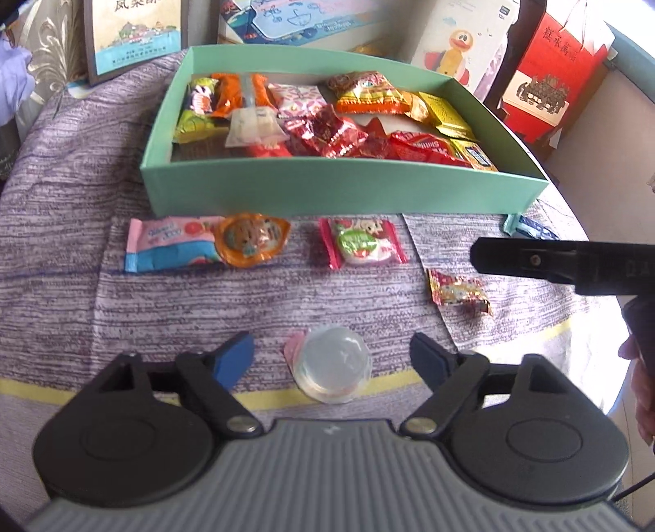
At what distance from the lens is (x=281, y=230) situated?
0.202 metres

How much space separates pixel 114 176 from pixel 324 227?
0.188 m

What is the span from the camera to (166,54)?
337 millimetres

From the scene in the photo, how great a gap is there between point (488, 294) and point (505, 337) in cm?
4.1

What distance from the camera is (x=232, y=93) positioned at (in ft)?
0.883

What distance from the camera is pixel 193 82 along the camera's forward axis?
0.271 meters

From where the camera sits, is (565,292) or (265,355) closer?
(265,355)

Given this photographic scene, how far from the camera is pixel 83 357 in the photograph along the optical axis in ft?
0.443

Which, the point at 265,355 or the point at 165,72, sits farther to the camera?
the point at 165,72

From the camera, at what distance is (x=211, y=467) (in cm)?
4.5

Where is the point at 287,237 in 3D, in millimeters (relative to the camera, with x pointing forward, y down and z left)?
(201, -17, 28)

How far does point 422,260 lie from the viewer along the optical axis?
0.238m

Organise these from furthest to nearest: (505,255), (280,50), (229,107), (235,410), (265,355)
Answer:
(280,50), (229,107), (265,355), (505,255), (235,410)

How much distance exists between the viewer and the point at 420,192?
0.776 ft

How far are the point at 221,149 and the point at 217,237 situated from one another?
89mm

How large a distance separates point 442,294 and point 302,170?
134 millimetres

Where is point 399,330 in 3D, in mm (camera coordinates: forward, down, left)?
(200, 46, -48)
